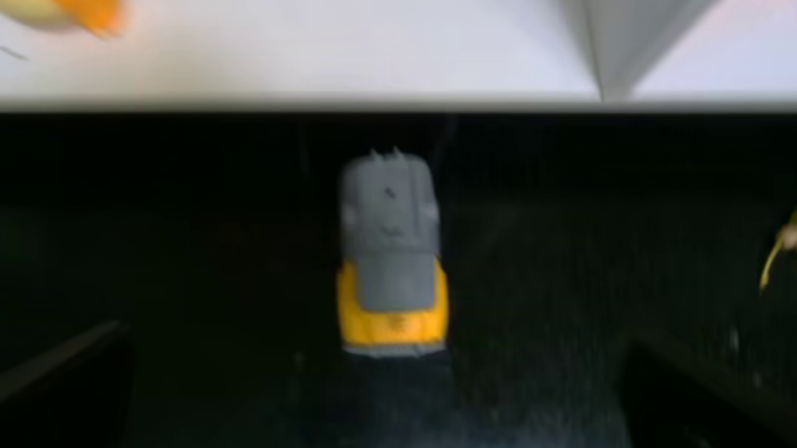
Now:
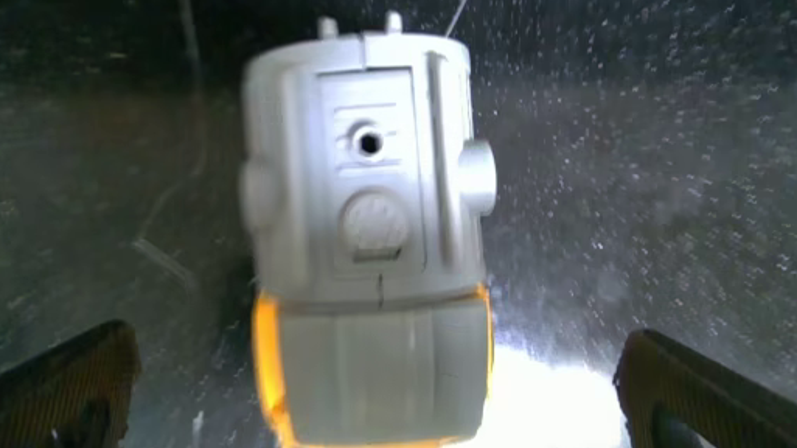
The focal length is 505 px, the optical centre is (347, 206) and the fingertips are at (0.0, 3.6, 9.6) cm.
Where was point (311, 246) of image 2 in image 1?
[369, 229]
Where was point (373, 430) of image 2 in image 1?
[392, 296]
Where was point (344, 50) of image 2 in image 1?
[379, 161]
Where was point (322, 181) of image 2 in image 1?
[374, 207]
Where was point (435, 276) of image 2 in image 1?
[414, 241]
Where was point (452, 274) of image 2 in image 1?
[420, 241]
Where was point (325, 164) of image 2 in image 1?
[375, 202]
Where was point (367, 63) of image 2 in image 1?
[389, 169]
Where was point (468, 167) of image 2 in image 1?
[425, 204]
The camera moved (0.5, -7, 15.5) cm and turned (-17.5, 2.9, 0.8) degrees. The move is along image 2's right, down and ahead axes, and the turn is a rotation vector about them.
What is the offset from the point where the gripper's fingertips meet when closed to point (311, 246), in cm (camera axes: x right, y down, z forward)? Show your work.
Same point in image 1: (369, 229)
Lens distortion: small
Corrected for the turn = (369, 229) rotated by (17.5, -2.9, -0.8) degrees = (343, 72)
Disparity in y = 72 - 246 = -174 px
Pixels from centre = 72 - 206 = -134 px
Depth = (focal length * move down - pixels from centre * move ahead) / disparity = (505 * (-7) - (-134) * 15.5) / (-174) = (-3535 - (-2077)) / (-174) = -1458 / (-174) = 8.4 cm
Right of the camera = (x - centre x) * depth / focal length = (311 - 347) * 8.4 / 505 = -0.6 cm
Down from the camera = (y - centre y) * depth / focal length = (246 - 206) * 8.4 / 505 = 0.7 cm
Offset = (right, down, depth) - fingertips = (-0.6, 0.7, 8.4) - (0.0, 3.6, 9.6) = (-0.6, -2.9, -1.2) cm
Between the fingers? no
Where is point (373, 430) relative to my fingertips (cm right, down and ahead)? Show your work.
Same point in image 1: (392, 296)
Lens distortion: small
Corrected for the turn = (392, 296) rotated by (17.5, -2.9, -0.8) degrees = (366, 140)
Disparity in y = 140 - 430 = -290 px
Pixels from centre = 140 - 206 = -66 px
Depth = (focal length * move down - pixels from centre * move ahead) / disparity = (505 * (-7) - (-66) * 15.5) / (-290) = (-3535 - (-1023)) / (-290) = -2512 / (-290) = 8.7 cm
Right of the camera = (x - centre x) * depth / focal length = (373 - 347) * 8.7 / 505 = 0.4 cm
Down from the camera = (y - centre y) * depth / focal length = (430 - 206) * 8.7 / 505 = 3.9 cm
Offset = (right, down, depth) - fingertips = (0.4, 3.9, 8.7) - (0.0, 3.6, 9.6) = (0.4, 0.3, -0.9) cm
Between the fingers? yes
